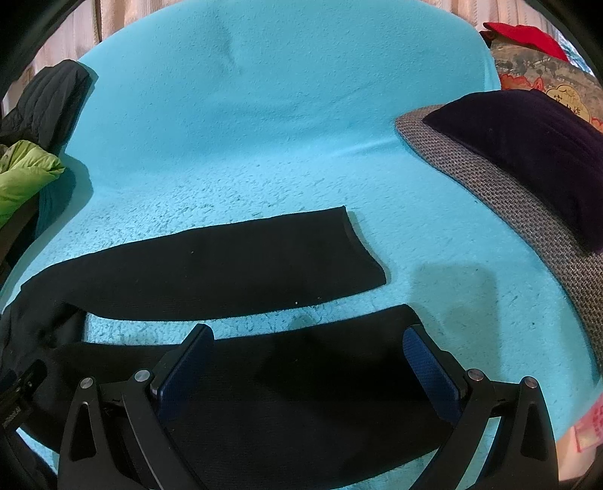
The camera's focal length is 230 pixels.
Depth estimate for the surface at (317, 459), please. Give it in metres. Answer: Estimated at 0.100 m.
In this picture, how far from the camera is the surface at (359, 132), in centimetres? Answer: Looks like 47.2 cm.
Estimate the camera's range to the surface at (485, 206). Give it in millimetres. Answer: The surface at (485, 206) sits about 294 mm away.
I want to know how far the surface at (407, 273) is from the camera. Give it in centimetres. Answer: Approximately 21.1 cm.
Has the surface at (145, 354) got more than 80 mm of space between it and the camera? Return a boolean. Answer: true
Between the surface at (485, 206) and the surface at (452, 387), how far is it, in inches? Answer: Just about 14.3 in.
